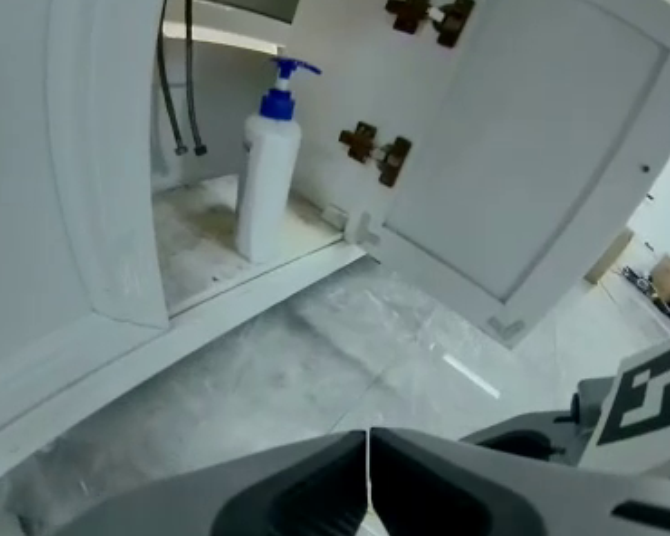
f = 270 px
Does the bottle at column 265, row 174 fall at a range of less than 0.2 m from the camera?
no
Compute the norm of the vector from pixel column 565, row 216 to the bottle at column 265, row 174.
30.0 cm
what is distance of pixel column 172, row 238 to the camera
29.3 cm
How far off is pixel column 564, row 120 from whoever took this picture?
20.1 cm
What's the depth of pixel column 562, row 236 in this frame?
23.5 cm
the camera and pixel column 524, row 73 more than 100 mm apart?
yes
